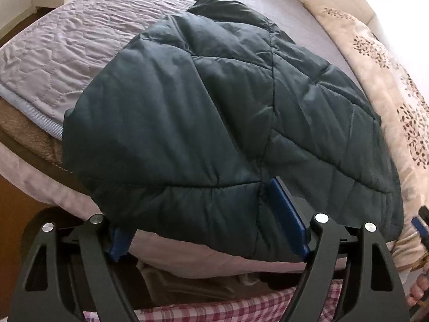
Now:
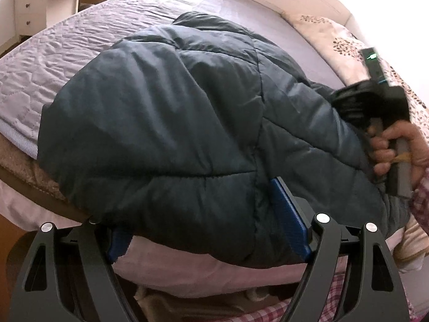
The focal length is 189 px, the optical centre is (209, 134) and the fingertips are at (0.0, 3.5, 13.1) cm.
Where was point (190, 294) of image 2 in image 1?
[188, 273]
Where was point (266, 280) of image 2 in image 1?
[260, 265]
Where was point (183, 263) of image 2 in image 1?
[186, 243]
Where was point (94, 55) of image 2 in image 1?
[116, 35]
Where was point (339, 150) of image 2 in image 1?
[344, 158]
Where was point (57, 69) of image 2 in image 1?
[78, 47]
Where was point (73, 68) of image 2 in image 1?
[94, 47]
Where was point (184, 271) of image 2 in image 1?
[186, 249]
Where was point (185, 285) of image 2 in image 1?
[185, 263]
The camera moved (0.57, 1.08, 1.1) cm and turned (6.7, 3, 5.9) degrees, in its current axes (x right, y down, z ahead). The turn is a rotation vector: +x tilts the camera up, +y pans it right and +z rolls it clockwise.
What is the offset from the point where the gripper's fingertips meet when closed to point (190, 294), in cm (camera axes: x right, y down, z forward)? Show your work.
Match in image 1: (188, 273)
Lens distortion: too large to triangulate
Depth ≈ 14.1 cm
Right of the camera ≈ -2.0 cm
Down from the camera ≈ 16.4 cm
From the fingertips = (right, down, depth) − fingertips = (-2.0, 16.4, 14.1) − (0.0, 3.5, 13.1) = (-2.0, 12.9, 1.0) cm
Between the fingers? no
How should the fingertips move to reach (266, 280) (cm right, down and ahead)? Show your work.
Match in image 1: (260, 265)
Lens distortion: too large to triangulate
Depth ≈ 15.1 cm
Right of the camera ≈ 6.2 cm
Down from the camera ≈ 15.6 cm
From the fingertips = (right, down, depth) − fingertips = (6.2, 15.6, 15.1) − (0.0, 3.5, 13.1) = (6.2, 12.1, 2.0) cm
Between the fingers? no
